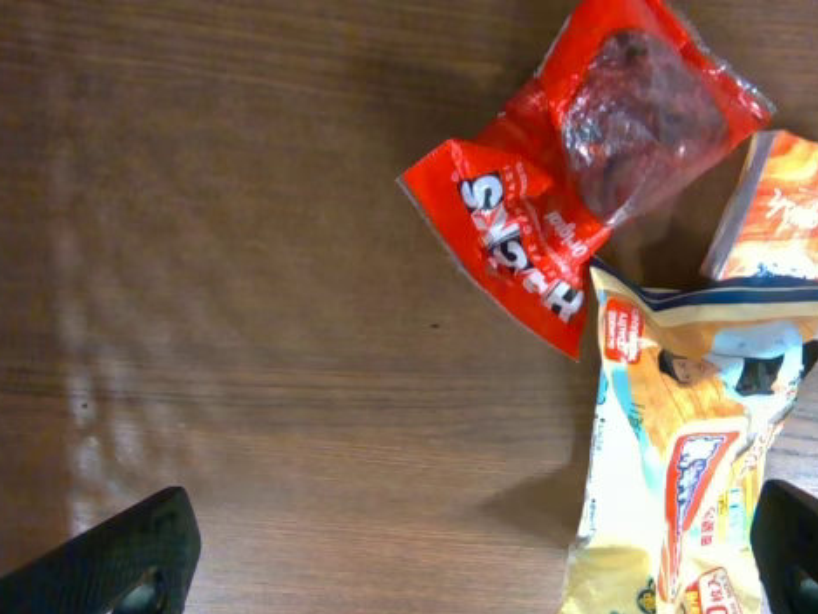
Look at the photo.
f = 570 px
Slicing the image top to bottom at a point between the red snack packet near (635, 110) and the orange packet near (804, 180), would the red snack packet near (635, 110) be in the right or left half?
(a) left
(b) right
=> a
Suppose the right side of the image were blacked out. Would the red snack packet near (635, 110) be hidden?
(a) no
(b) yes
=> b
